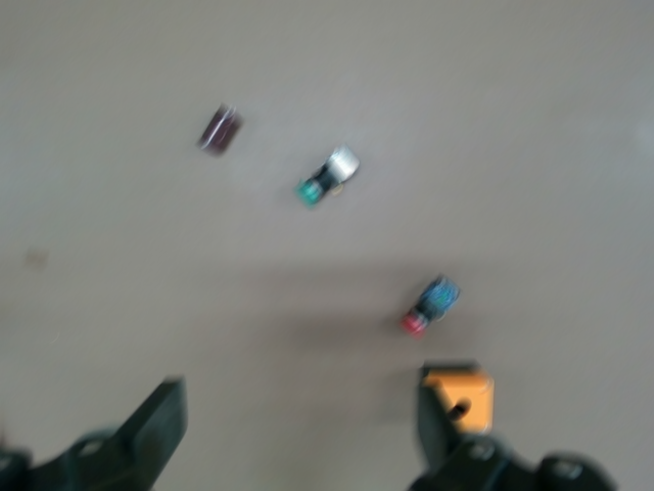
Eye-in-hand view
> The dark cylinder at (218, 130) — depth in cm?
50.3 centimeters.
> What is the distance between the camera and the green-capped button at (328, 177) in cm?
50.8 centimeters.
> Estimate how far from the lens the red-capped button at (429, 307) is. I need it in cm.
52.8 centimeters.
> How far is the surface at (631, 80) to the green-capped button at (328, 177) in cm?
41.5 centimeters.
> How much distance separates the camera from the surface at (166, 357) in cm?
56.5 centimeters.
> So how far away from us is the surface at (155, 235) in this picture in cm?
54.2 centimeters.
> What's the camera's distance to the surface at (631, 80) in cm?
51.1 centimeters.
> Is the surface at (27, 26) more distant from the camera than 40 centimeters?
Yep.
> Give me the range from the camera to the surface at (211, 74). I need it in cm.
51.4 centimeters.
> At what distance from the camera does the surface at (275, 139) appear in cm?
52.4 centimeters.
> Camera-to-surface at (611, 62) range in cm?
50.8 centimeters.
